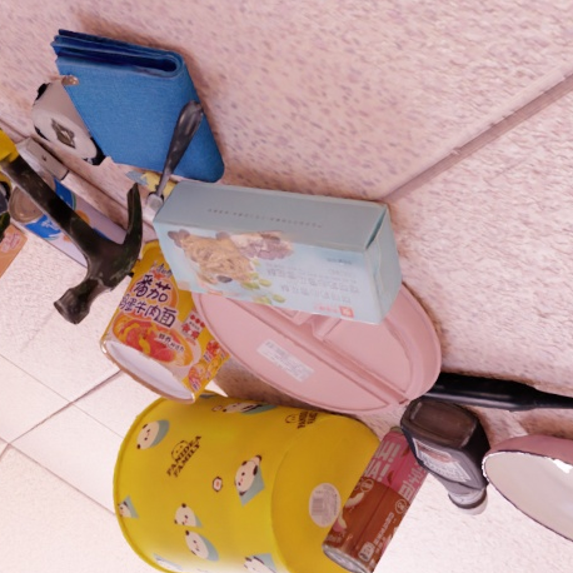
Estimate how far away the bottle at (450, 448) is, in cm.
109.7
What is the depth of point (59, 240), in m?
1.044
